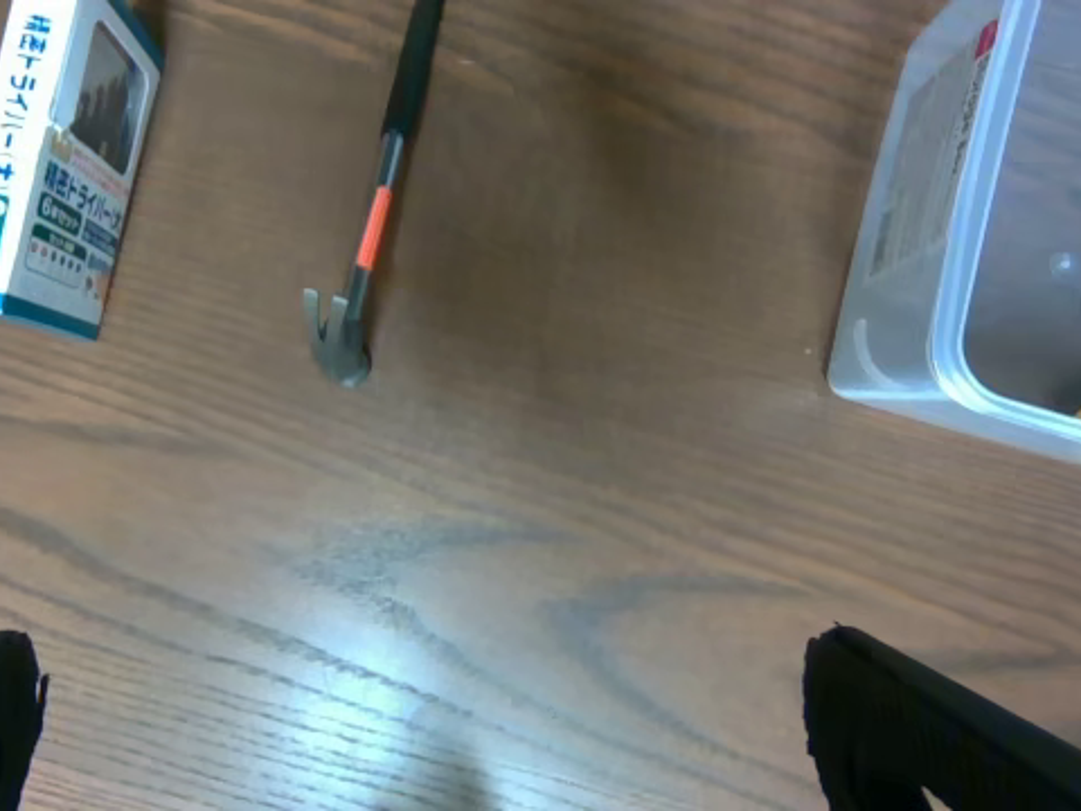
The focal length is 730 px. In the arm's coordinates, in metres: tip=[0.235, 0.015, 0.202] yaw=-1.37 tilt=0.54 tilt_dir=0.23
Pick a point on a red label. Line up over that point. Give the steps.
Red label: at (987, 46)
Where the gripper would land: (450, 529)
Error right in the image ≈ 0.161 m
Error up in the image ≈ 0.152 m
Image right, in the arm's axes = (cos(yaw), sin(yaw)) = (cos(-1.37), sin(-1.37)) = (0.199, -0.980)
Image up, in the arm's axes = (-sin(yaw), cos(yaw)) = (0.980, 0.199)
Move = error right × image right + error up × image up = 0.161 × (0.199, -0.980) + 0.152 × (0.980, 0.199) = (0.181, -0.128) m
Goal = tip + move = (0.235, 0.015) + (0.181, -0.128) = (0.416, -0.113) m
Length of the move = √(0.181² + (-0.128)²) = 0.222 m
Lined up already (within 0.02 m)? 0.222 ≥ 0.02, so no
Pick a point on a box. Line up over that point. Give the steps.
Box: at (82, 59)
Where the gripper would land: (450, 529)
Error right in the image ≈ -0.133 m
Error up in the image ≈ 0.171 m
Image right, in the arm's axes = (cos(yaw), sin(yaw)) = (cos(-1.37), sin(-1.37)) = (0.199, -0.980)
Image up, in the arm's axes = (-sin(yaw), cos(yaw)) = (0.980, 0.199)
Move = error right × image right + error up × image up = -0.133 × (0.199, -0.980) + 0.171 × (0.980, 0.199) = (0.141, 0.164) m
Goal = tip + move = (0.235, 0.015) + (0.141, 0.164) = (0.376, 0.179) m
Length of the move = √(0.141² + 0.164²) = 0.216 m
Lined up already (within 0.02 m)? 0.216 ≥ 0.02, so no
